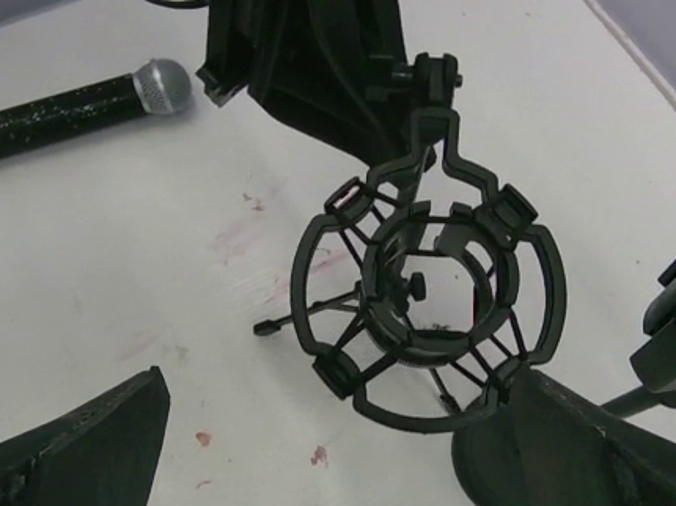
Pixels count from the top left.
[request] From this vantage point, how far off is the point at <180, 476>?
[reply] 469 mm
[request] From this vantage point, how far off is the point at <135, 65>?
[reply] 643 mm
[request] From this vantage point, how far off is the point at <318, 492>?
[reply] 463 mm
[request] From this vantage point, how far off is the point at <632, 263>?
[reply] 545 mm
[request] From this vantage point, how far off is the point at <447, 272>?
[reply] 542 mm
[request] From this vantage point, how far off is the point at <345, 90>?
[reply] 261 mm
